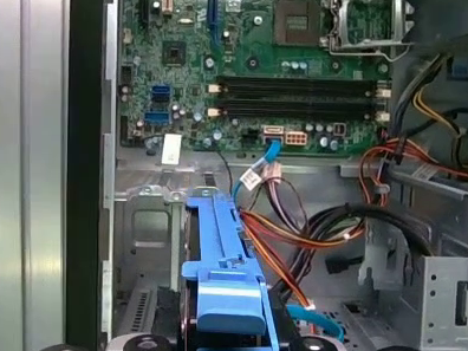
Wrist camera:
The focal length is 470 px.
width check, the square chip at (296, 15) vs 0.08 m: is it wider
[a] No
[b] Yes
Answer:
[a]
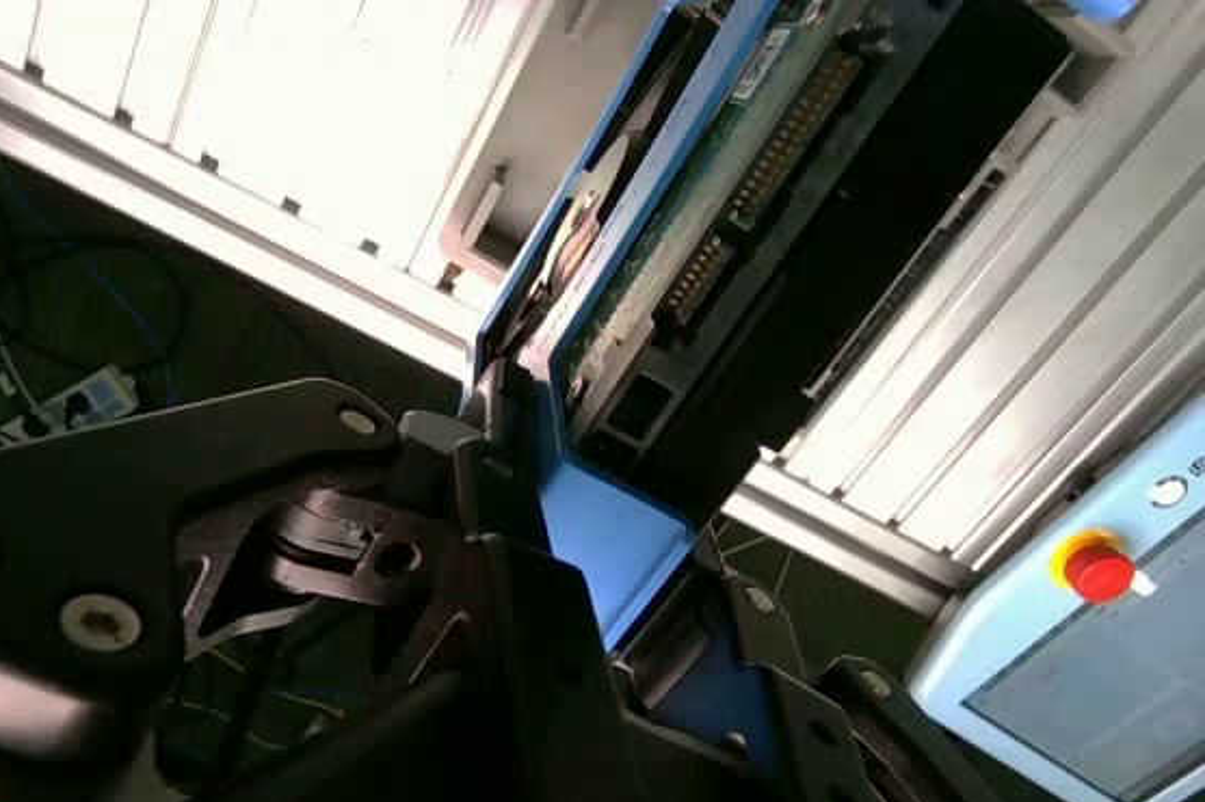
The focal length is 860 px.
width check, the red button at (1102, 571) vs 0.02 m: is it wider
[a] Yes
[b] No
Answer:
[a]
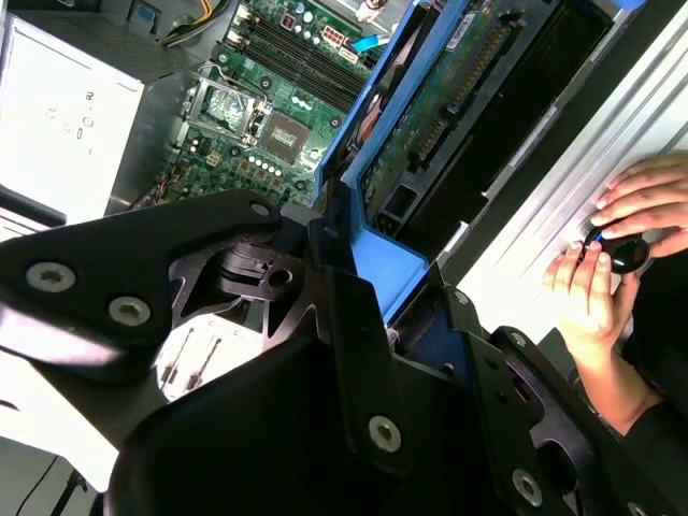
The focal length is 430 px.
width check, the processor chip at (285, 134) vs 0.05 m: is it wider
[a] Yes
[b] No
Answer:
[b]
